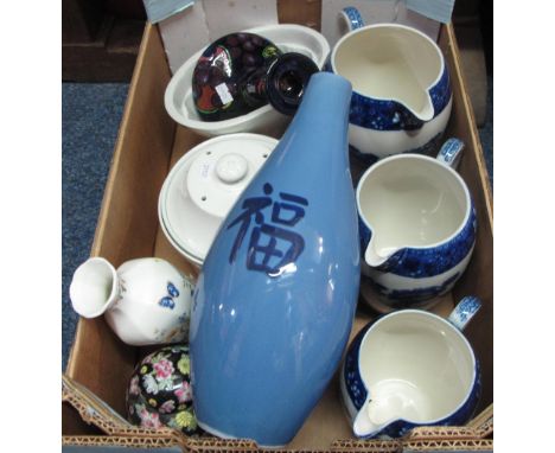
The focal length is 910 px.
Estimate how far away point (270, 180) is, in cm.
82.9
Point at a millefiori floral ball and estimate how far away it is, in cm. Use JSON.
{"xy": [163, 391], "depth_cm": 89.1}
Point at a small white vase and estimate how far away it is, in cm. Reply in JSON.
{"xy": [135, 299], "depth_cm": 88.9}
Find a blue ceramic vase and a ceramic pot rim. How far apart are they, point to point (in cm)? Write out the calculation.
Blue ceramic vase: pixel (279, 282), depth: about 78.5 cm
Ceramic pot rim: pixel (242, 117), depth: about 103.8 cm
Difference across the image: about 17.8 cm
Depth difference = 103.8 - 78.5 = 25.3 cm
Distance = sqrt(difference across the image^2 + depth difference^2) = sqrt(17.8^2 + 25.3^2) = 30.9 cm
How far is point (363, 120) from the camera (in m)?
0.964
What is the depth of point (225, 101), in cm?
106.0
